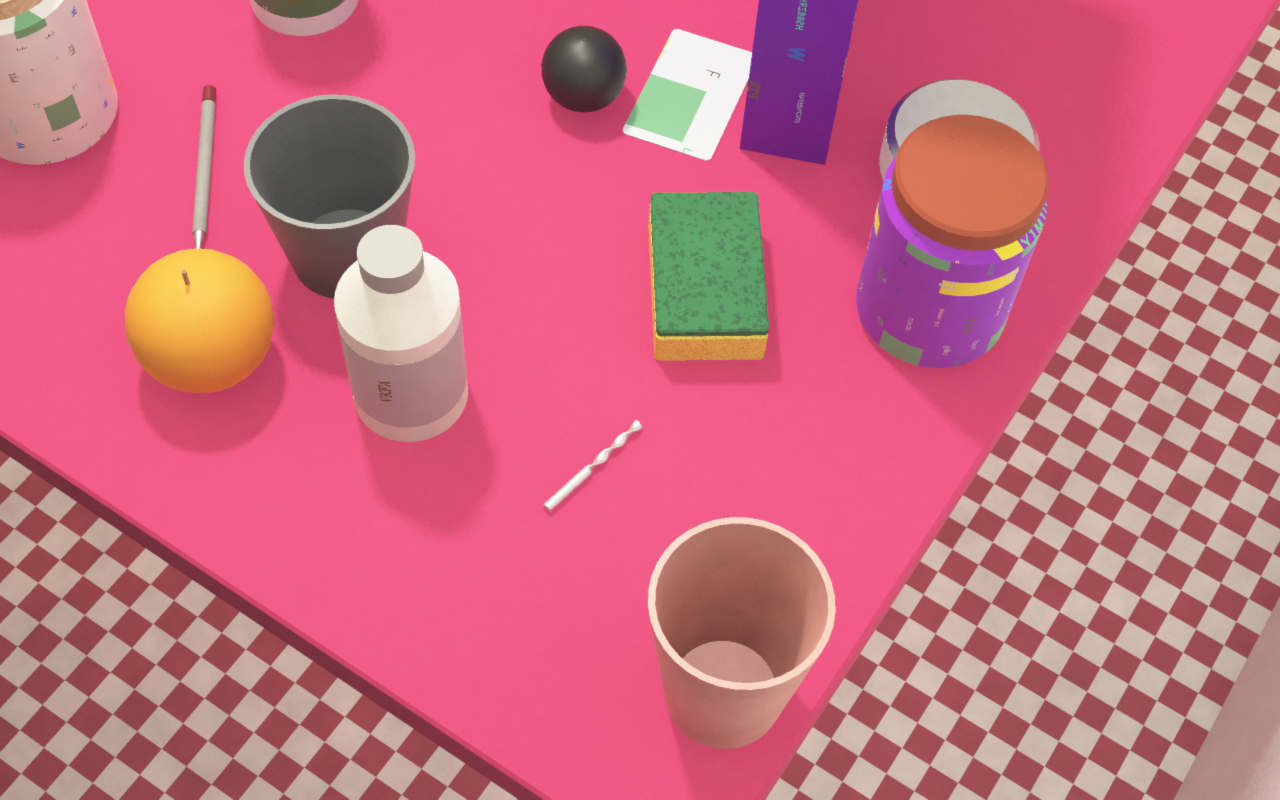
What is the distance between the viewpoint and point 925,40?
3.483 feet

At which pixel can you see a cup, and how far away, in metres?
(329, 181), 0.961 metres

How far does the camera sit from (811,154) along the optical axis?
1.005 meters

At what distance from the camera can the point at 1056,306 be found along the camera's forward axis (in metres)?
0.967

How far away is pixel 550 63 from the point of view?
3.259 ft

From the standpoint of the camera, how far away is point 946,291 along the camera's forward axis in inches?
34.52

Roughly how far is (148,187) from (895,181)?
41.7cm

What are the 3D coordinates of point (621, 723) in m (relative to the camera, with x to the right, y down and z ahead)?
(-0.009, 0.152, 0.838)

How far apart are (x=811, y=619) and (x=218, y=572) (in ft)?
0.969

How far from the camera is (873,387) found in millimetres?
937

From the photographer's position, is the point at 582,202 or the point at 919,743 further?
the point at 919,743

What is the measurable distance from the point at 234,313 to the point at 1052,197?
45.7 centimetres

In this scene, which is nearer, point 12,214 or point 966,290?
point 966,290

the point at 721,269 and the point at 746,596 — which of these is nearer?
the point at 746,596

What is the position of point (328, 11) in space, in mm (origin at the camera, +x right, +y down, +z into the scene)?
(-182, -227, 1037)

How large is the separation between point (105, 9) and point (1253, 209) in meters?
1.382

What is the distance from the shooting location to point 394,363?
84.5cm

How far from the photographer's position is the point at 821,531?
0.893m
